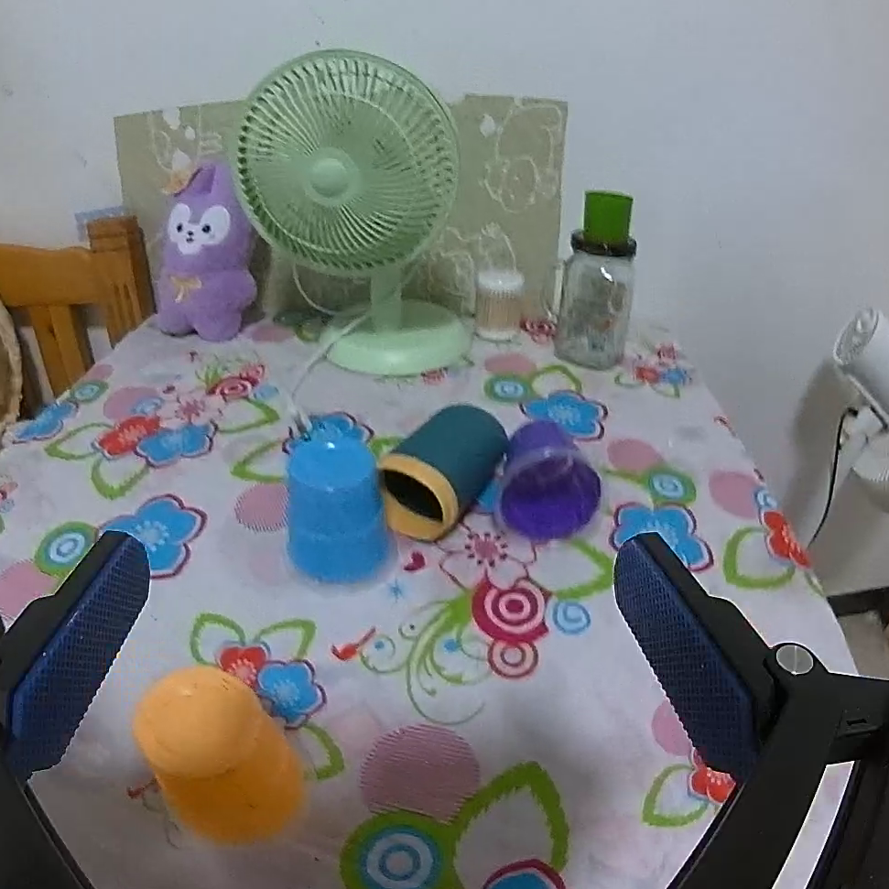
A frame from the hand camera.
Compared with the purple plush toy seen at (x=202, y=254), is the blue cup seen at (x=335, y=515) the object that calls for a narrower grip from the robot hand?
yes

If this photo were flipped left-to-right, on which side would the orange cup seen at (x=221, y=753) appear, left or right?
right

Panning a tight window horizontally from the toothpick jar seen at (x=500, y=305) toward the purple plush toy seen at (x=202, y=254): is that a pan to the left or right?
left

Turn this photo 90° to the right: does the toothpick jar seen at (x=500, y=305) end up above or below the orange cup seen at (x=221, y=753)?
below

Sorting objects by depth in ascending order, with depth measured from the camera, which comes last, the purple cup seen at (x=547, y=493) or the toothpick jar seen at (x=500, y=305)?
the toothpick jar

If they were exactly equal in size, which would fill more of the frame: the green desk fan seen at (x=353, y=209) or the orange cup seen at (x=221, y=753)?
the orange cup

